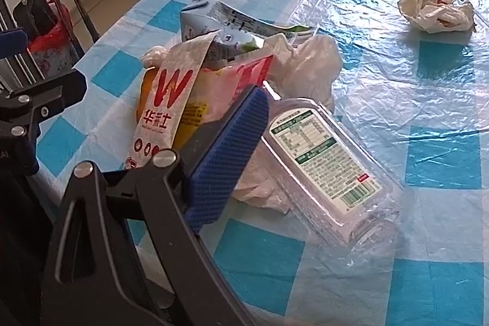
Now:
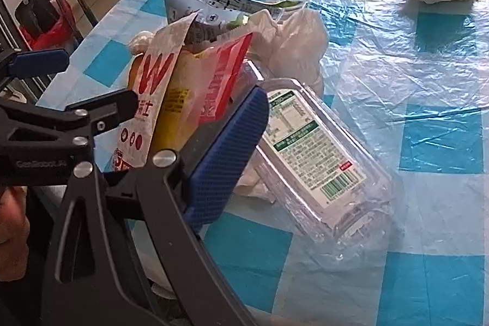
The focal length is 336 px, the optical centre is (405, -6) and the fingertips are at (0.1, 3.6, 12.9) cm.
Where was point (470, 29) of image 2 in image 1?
[469, 58]
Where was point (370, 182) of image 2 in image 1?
[385, 193]
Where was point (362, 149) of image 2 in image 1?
[377, 163]
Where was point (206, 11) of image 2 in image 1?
[222, 31]
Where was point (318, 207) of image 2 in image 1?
[338, 214]
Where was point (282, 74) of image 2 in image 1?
[298, 94]
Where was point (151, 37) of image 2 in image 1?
[166, 53]
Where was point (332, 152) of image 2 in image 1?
[350, 165]
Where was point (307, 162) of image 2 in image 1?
[327, 173]
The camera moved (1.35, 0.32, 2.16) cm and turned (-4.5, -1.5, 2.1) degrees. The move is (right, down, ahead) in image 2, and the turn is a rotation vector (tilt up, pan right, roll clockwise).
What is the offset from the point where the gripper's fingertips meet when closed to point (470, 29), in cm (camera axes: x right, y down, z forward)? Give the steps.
Same point in image 1: (469, 58)
Lens distortion: small
With the camera's turn undone = (469, 58) rotated by (4.5, 1.5, -2.1) degrees = (479, 29)
Parallax in x = 479 - 470 = 9 px, too small to triangulate
Estimated depth: about 31.3 cm
Right of the camera: about 6.2 cm
Down from the camera: about 3.3 cm
Offset = (right, down, depth) - fingertips = (6.2, 3.3, 31.3) - (0.1, 3.6, 12.9) = (6.1, -0.3, 18.4) cm
If I closed now, would that point be between the fingertips? no
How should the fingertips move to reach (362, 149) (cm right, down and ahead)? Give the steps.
Same point in image 1: (377, 163)
Lens distortion: significant, but it mostly cancels in the depth
With the camera's turn undone = (377, 163) rotated by (4.5, 1.5, -2.1) degrees = (392, 132)
Parallax in x = 392 - 362 = 30 px
Pixels from centre = 392 - 405 = -13 px
Depth = (focal length * move right - pixels from centre * move ahead) / parallax = (336 * 1.35 - (-13) * 2.16) / 30 = (453.6 - (-28.08)) / 30 = 481.68 / 30 = 16.1 cm
Right of the camera: about -2.2 cm
Down from the camera: about 8.1 cm
Offset = (right, down, depth) - fingertips = (-2.2, 8.1, 16.1) - (0.1, 3.6, 12.9) = (-2.3, 4.5, 3.2) cm
If I closed now, would that point be between the fingertips? no
